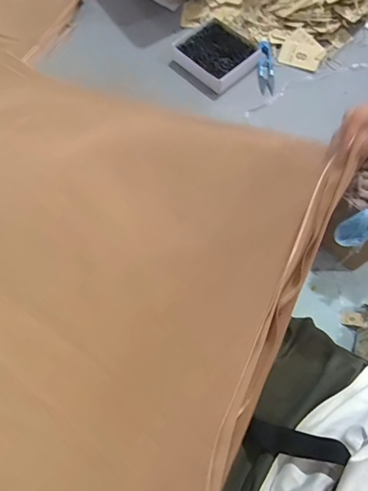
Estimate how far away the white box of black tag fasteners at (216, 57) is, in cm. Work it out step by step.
Opposite edges: (191, 35), (244, 76)
Real size ≈ 10.8 cm
Size in the image = √((244 - 191)² + (76 - 35)²) = 67 px
Focal length ≈ 370 px
Depth = focal length · real size / size in the image = 370 · 10.8 / 67 = 59.6 cm
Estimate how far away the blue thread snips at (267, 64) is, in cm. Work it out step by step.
Opposite edges: (266, 40), (269, 95)
Real size ≈ 8.9 cm
Size in the image = √((269 - 266)² + (95 - 40)²) = 55 px
Depth = focal length · real size / size in the image = 370 · 8.9 / 55 = 59.9 cm
